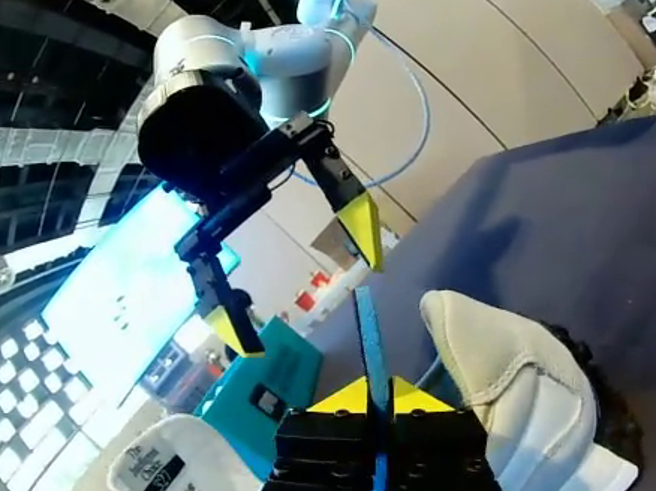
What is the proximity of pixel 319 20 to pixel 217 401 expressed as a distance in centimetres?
67.4

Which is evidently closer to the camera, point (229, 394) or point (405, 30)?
point (229, 394)

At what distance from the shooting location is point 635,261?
0.14 meters

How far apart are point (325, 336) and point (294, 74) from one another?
650 millimetres

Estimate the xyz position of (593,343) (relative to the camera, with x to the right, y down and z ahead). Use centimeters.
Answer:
(16.2, 6.1, 13.8)

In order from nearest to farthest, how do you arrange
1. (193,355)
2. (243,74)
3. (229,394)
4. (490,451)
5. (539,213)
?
(490,451) → (243,74) → (539,213) → (229,394) → (193,355)

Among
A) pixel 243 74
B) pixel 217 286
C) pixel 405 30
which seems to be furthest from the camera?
pixel 405 30

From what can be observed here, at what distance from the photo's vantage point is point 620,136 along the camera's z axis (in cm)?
24.4

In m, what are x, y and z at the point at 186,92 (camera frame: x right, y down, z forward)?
(-0.081, -0.083, 0.148)

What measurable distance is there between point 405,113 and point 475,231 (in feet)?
5.73

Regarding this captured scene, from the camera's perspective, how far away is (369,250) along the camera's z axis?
0.514ft

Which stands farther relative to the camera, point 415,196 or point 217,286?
point 415,196

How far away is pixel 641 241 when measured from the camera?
5.67 inches

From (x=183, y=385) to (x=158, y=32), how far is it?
191.95 inches

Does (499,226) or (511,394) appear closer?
(511,394)

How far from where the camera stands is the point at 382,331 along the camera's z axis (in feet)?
1.59

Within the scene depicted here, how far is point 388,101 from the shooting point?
6.417 ft

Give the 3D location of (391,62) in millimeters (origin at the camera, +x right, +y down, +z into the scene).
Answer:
(381, -1249, 1859)

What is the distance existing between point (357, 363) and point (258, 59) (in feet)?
1.46

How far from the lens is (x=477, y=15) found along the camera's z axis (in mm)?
1607

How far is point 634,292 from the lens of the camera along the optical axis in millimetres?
129

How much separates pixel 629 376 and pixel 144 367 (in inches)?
64.40

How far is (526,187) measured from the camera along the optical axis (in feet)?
1.34
